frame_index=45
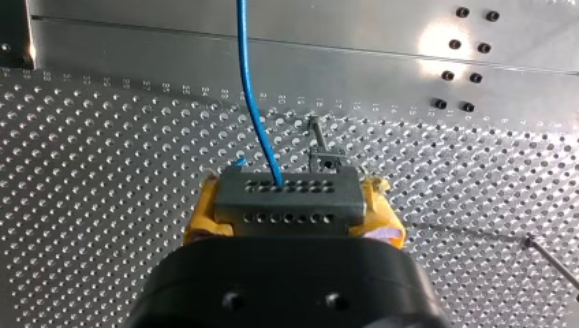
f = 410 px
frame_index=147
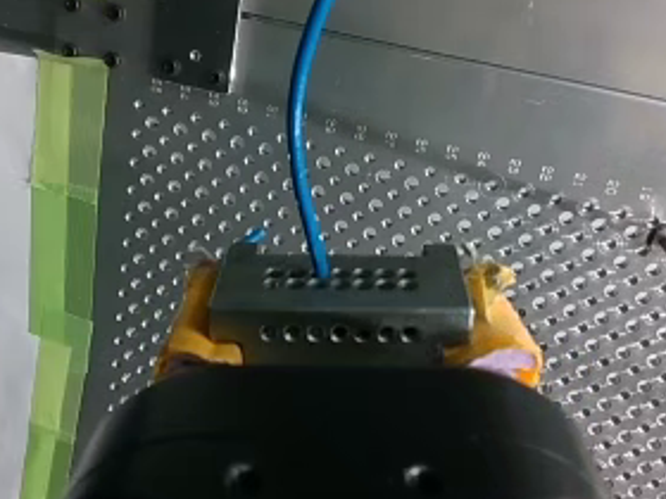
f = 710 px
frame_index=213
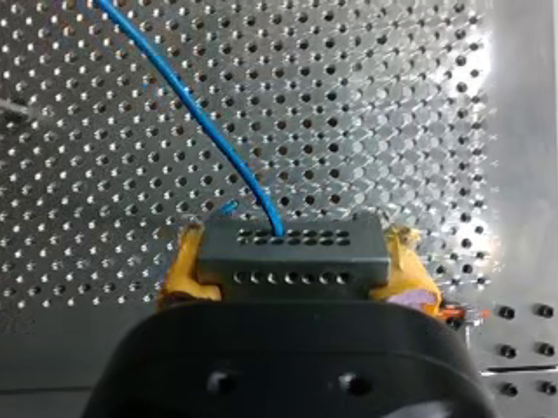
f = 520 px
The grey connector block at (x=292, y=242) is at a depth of 4.8 inches.
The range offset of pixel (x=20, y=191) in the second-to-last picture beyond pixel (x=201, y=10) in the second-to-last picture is 3.3 inches.
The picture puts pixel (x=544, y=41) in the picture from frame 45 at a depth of 16.8 inches.
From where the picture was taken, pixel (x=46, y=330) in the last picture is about 17.5 inches away.
